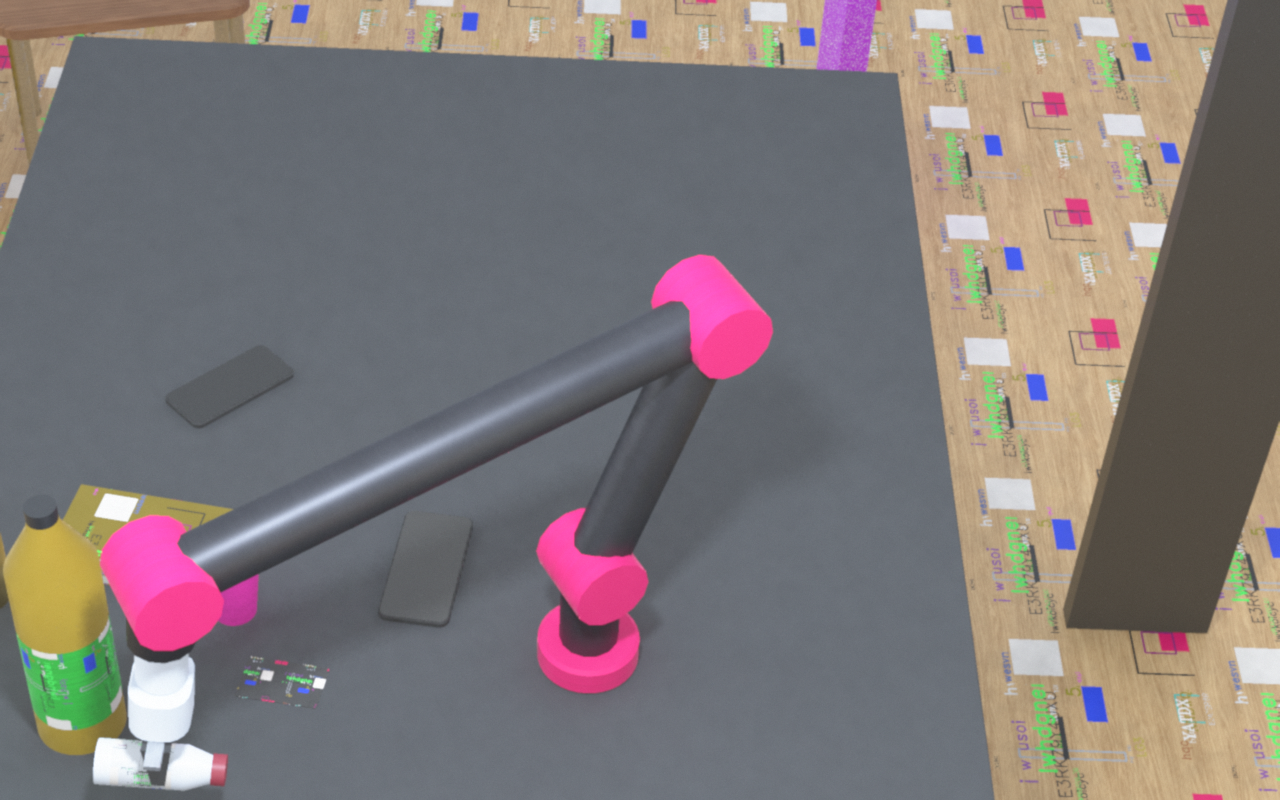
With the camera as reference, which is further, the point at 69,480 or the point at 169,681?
the point at 69,480

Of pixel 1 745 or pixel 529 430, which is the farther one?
pixel 1 745

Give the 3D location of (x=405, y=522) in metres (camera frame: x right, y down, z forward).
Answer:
(-0.259, 0.135, 2.436)

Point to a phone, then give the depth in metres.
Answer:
[229,386], 2.581 metres

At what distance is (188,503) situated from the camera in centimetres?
243.0

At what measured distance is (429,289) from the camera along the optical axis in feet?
8.984

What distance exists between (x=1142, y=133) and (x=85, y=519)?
2.741 m

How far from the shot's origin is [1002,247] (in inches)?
165.63

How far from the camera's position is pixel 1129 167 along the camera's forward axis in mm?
4413

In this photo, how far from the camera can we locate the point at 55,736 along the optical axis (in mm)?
2178

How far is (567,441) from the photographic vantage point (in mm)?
2553

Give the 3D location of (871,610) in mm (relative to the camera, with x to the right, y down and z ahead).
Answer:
(251, 228, 2385)

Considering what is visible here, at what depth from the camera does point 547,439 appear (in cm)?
255.4

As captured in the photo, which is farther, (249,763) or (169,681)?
(249,763)

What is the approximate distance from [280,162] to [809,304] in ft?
2.400

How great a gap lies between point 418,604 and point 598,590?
0.261 meters

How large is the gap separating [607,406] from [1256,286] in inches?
38.92

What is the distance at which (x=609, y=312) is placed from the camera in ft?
8.933
